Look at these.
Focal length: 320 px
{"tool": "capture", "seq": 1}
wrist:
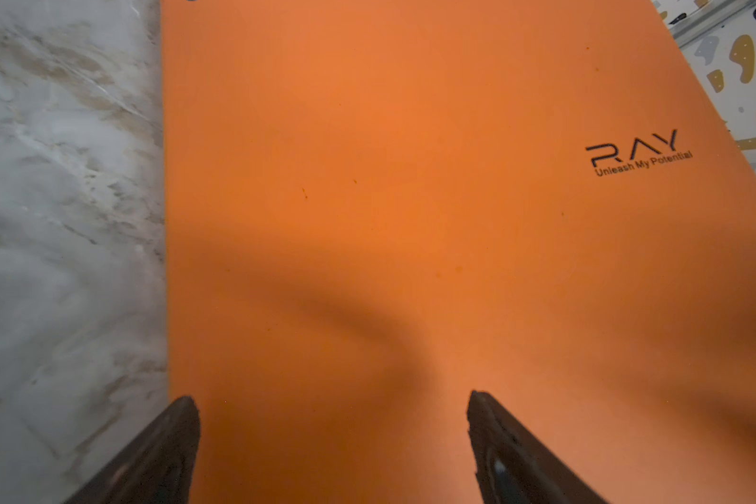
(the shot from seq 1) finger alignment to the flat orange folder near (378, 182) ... right by 1 inch and up by 2 inches
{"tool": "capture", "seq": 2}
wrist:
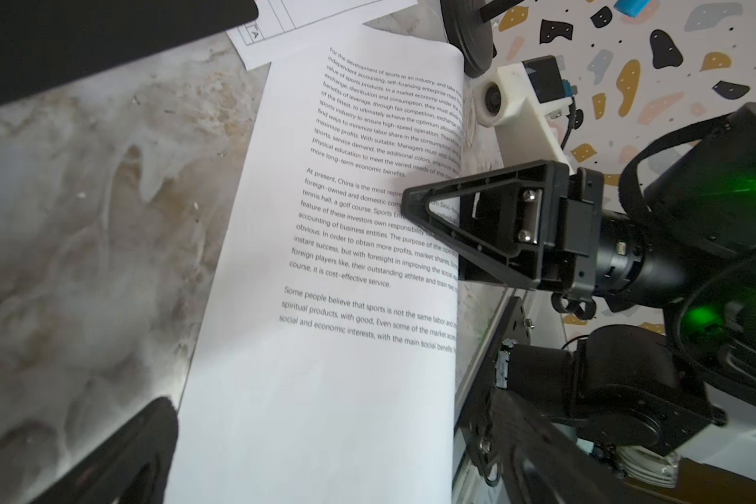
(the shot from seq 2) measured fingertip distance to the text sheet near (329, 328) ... 3 inches
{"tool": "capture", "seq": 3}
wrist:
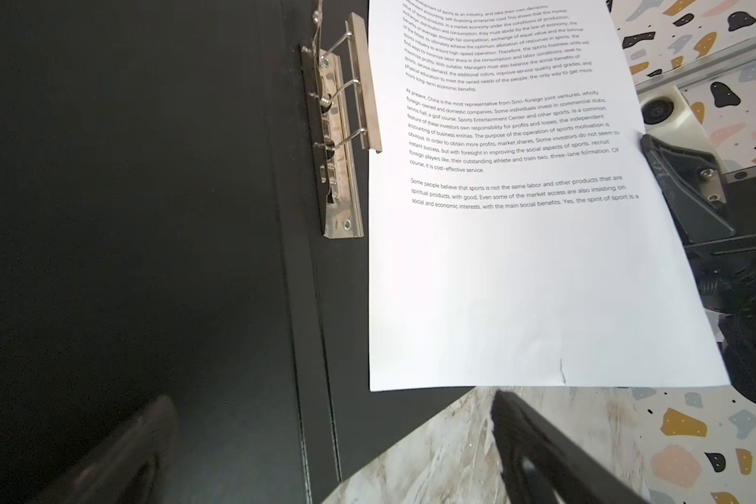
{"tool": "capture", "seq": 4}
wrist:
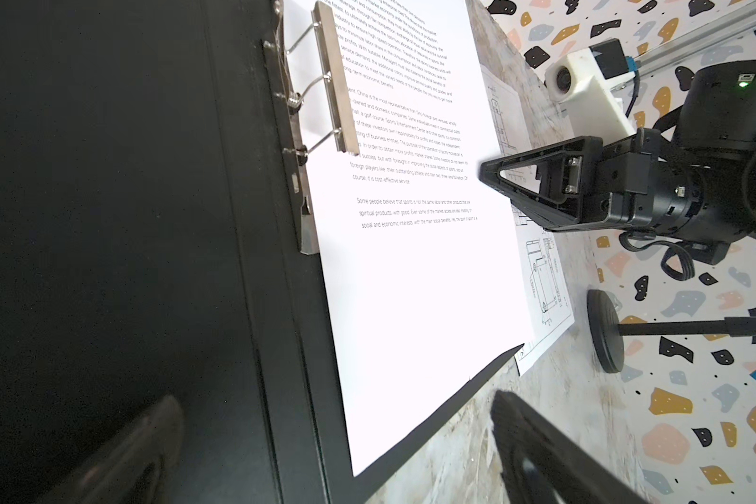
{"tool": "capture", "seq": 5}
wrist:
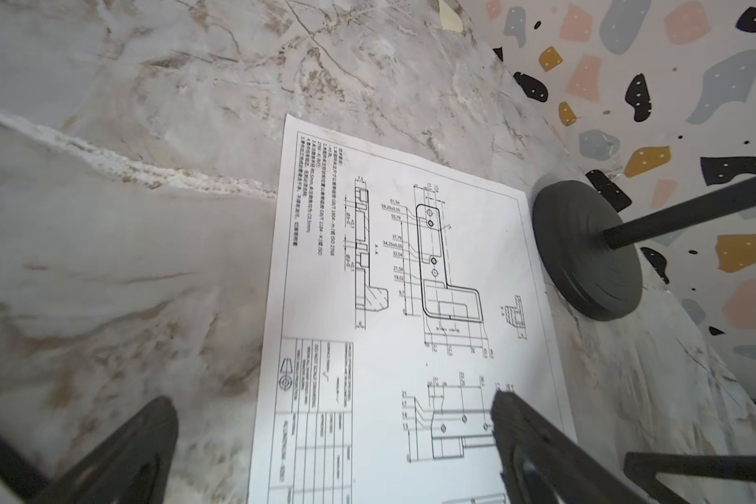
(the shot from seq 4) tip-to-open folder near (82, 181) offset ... left by 3 inches, up by 2 inches and forward by 1 inch
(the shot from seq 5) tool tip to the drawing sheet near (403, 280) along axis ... 4 inches
